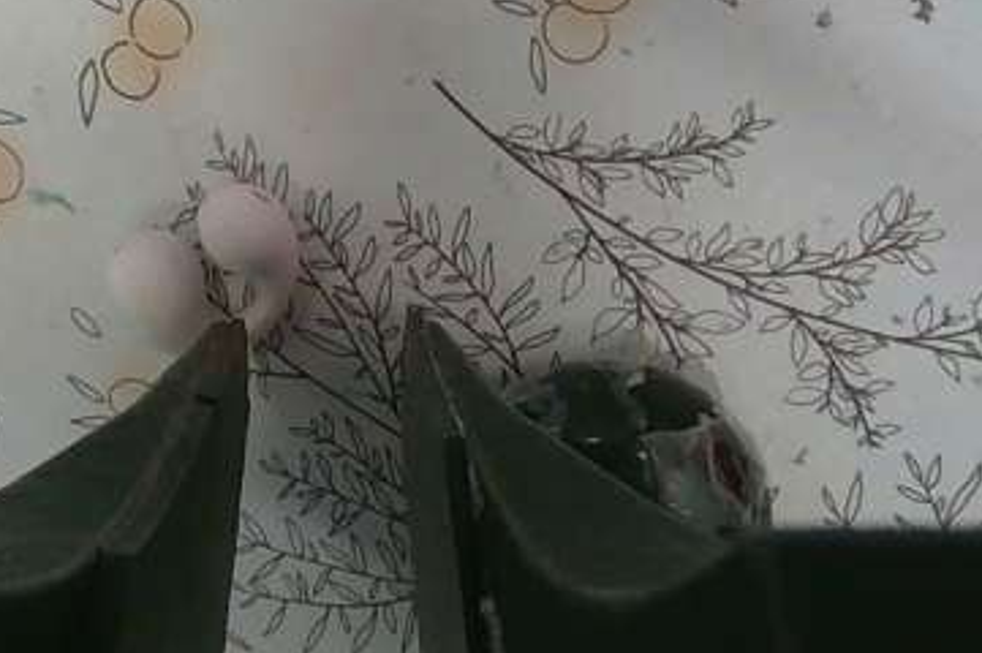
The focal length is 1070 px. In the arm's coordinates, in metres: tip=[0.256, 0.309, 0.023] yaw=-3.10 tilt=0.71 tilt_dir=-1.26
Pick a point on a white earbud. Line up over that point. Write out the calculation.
White earbud: pixel (243, 224)
Spot straight below the gripper: (337, 329)
Offset right in the picture ~ -0.012 m
Offset up in the picture ~ 0.017 m
Picture right, in the arm's axes = (cos(yaw), sin(yaw)) = (cos(-3.10), sin(-3.10)) = (-0.999, -0.042)
Picture up, in the arm's axes = (-sin(yaw), cos(yaw)) = (0.042, -0.999)
Move = offset right * picture right + offset up * picture up = -0.012 * (-0.999, -0.042) + 0.017 * (0.042, -0.999) = (0.013, -0.016) m
Target = tip + move = (0.256, 0.309) + (0.013, -0.016) = (0.269, 0.293) m
Distance to move = sqrt(0.013**2 + (-0.016)**2) = 0.021 m
Lined up before the move (within 0.02 m)? 0.021 >= 0.02, so no
